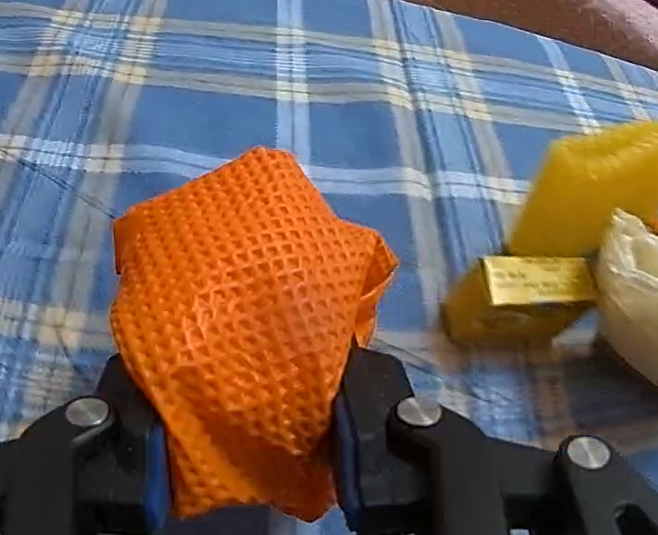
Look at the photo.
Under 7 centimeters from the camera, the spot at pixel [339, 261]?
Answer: No.
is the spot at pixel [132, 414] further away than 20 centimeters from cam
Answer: No.
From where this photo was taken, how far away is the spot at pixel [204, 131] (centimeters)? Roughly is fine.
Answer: The depth is 20 centimeters.
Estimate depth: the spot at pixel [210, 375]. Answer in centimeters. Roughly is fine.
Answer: That's 9 centimeters.
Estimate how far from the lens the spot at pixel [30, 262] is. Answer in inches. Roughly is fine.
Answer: The camera is 6 inches from the spot at pixel [30, 262].
